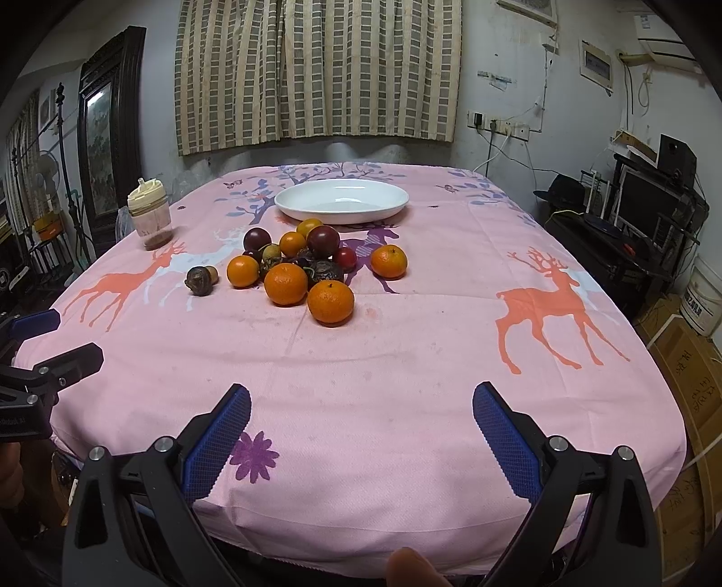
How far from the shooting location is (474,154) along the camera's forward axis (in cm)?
115.0

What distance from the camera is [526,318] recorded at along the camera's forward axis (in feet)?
0.857

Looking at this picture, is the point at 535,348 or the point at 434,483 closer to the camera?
the point at 434,483

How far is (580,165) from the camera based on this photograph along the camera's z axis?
103.5cm

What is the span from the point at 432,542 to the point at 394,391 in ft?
0.365

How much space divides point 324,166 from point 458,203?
0.484 metres

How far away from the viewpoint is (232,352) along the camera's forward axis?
22.4 centimetres

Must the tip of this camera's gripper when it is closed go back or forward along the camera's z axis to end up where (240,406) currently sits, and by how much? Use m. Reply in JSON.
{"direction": "back", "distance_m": 0.033}

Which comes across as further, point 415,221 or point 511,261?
point 415,221

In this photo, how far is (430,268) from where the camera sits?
0.343 meters

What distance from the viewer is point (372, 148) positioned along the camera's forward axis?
1189mm

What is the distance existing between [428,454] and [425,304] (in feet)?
0.538

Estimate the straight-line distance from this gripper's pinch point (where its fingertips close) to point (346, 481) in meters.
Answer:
0.063

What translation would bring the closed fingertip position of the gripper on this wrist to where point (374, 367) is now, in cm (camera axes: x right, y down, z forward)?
(0.8, 1.0, 8.5)

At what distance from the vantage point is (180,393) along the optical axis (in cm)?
17.9

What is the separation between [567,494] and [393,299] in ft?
0.835

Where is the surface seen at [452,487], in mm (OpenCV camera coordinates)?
(53, 105, 132)

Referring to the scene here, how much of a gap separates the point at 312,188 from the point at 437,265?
0.370m

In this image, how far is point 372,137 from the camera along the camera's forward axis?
1.154m

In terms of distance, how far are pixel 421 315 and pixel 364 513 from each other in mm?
189

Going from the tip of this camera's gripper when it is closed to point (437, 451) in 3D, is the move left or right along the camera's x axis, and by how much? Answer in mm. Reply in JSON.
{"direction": "right", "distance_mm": 45}

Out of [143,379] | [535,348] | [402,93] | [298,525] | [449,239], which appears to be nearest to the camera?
[298,525]

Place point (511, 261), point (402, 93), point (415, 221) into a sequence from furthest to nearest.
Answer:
point (402, 93), point (415, 221), point (511, 261)

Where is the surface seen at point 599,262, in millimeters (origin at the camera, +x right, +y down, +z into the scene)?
(855, -165, 722)

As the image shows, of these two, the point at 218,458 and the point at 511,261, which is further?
the point at 511,261

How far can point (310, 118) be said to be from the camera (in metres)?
0.995

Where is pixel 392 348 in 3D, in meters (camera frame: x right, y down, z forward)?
(0.025, 0.034, 0.233)
